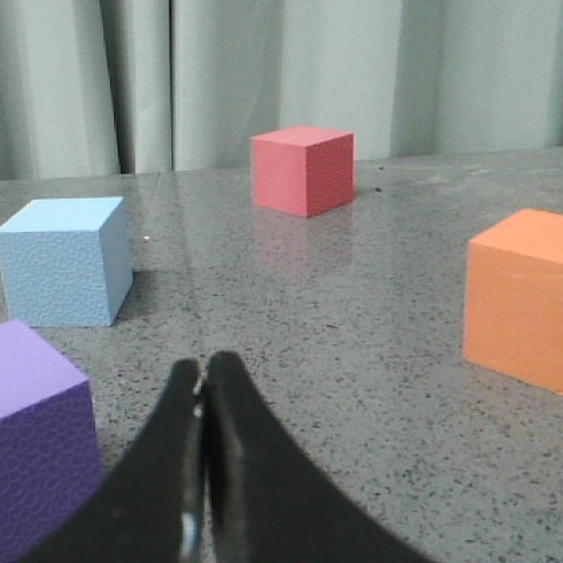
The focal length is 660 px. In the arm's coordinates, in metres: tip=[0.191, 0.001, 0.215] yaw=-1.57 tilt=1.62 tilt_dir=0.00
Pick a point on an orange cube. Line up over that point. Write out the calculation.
Orange cube: at (550, 303)
Spot straight below the gripper: below the picture
Gap right in the picture ≈ 0.138 m
Gap up in the picture ≈ 0.159 m
Picture right, in the arm's axes = (cos(yaw), sin(yaw)) = (cos(-1.57), sin(-1.57)) = (0.001, -1.000)
Picture up, in the arm's axes = (-sin(yaw), cos(yaw)) = (1.000, 0.001)
Move = gap right * picture right + gap up * picture up = 0.138 * (0.001, -1.000) + 0.159 * (1.000, 0.001) = (0.159, -0.138) m
New position = tip + move = (0.191, 0.001) + (0.159, -0.138) = (0.350, -0.137) m
Distance to move = sqrt(0.159^2 + (-0.138)^2) = 0.211 m
Lined up to begin with (within 0.02 m)? 0.211 >= 0.02, so no
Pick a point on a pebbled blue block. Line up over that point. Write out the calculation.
Pebbled blue block: at (66, 260)
Spot straight below the gripper: below the picture
Gap right in the picture ≈ -0.087 m
Gap up in the picture ≈ 0.243 m
Picture right, in the arm's axes = (cos(yaw), sin(yaw)) = (cos(-1.57), sin(-1.57)) = (0.001, -1.000)
Picture up, in the arm's axes = (-sin(yaw), cos(yaw)) = (1.000, 0.001)
Move = gap right * picture right + gap up * picture up = -0.087 * (0.001, -1.000) + 0.243 * (1.000, 0.001) = (0.243, 0.087) m
New position = tip + move = (0.191, 0.001) + (0.243, 0.087) = (0.434, 0.088) m
Distance to move = sqrt(0.243^2 + 0.087^2) = 0.258 m
Lined up to begin with (within 0.02 m)? 0.258 >= 0.02, so no
